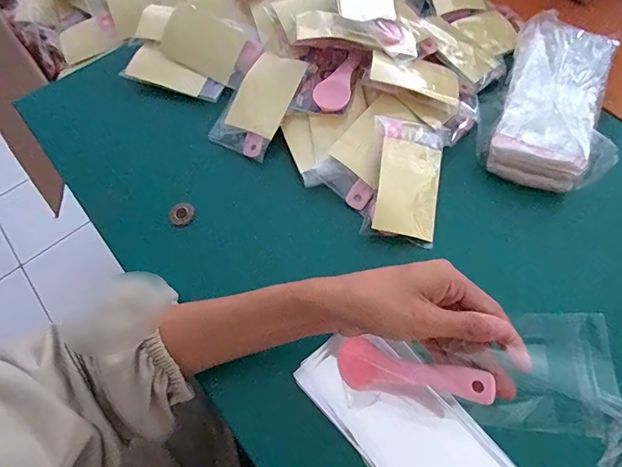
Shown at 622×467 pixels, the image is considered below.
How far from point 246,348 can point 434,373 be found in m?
0.13

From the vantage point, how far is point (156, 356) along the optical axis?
11.20 inches

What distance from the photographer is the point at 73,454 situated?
26.5 cm

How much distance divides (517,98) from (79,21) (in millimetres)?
591

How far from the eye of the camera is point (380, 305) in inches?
9.97

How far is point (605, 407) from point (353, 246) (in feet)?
0.75

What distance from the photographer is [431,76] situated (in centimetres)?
40.3

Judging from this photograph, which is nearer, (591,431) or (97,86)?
(591,431)

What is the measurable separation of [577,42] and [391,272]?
0.35 metres

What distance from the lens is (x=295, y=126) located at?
412 millimetres

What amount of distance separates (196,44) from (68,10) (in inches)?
10.54

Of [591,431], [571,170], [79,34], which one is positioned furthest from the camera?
[79,34]

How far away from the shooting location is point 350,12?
0.40m

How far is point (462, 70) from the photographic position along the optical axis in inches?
16.58

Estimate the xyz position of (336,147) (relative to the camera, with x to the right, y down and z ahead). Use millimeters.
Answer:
(26, -84, 399)

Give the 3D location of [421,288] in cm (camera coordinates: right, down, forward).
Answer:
(7.2, 3.5, 25.9)

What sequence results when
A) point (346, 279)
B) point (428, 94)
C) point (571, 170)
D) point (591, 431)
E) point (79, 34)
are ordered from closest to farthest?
point (346, 279), point (591, 431), point (571, 170), point (428, 94), point (79, 34)

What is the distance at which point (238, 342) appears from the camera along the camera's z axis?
284 millimetres

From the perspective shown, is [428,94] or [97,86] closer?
[428,94]

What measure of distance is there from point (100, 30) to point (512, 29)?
0.53 meters

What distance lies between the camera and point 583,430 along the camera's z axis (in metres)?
0.30

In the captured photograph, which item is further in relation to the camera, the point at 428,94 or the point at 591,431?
the point at 428,94

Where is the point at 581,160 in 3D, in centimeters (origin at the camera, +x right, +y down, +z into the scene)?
(24.2, -6.5, 35.8)
